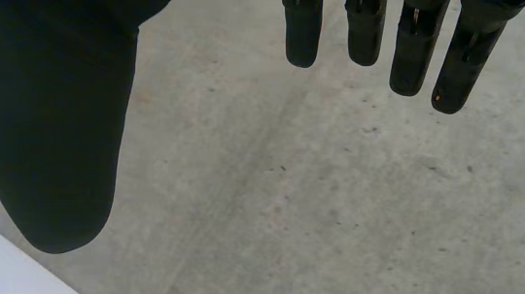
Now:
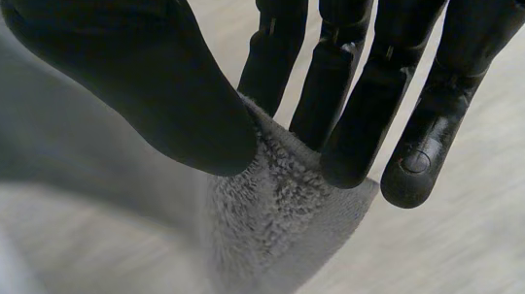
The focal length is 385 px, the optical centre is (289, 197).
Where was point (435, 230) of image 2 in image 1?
[456, 205]
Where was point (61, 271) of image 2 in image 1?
out of view
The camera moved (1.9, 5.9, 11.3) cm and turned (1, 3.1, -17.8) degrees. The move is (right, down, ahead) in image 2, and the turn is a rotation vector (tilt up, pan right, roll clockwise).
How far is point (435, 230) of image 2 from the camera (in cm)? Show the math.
Same point in image 1: (456, 205)
Lens distortion: small
With the camera's turn undone = (456, 205) rotated by (-1, -3.1, 17.8) degrees = (421, 258)
Shift in y = 258 − 230 = 28 px
Pixels from centre = 258 − 197 = 61 px
Depth = (focal length × move down − pixels from centre × move ahead) / shift = (385 × 5.9 − 61 × 11.3) / 28 = (2271.5 − 689.3) / 28 = 1582.2 / 28 = 56.5 cm
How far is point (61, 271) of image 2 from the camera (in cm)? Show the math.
Same point in image 1: out of view, so can't triangulate
Estimated depth ≈ 59.6 cm
